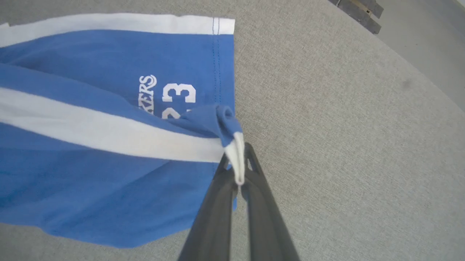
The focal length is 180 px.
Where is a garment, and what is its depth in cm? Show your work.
Location: (117, 80)
Edges: (122, 13), (122, 247)
Apparent size = 247 - 13 = 234 px
Physical size ≈ 21.2 cm
Distance from the camera = focal length · physical size / apparent size = 180 · 21.2 / 234 = 16.3 cm
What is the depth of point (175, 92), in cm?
16.5
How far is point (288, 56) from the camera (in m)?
0.189
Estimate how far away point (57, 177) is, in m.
0.135
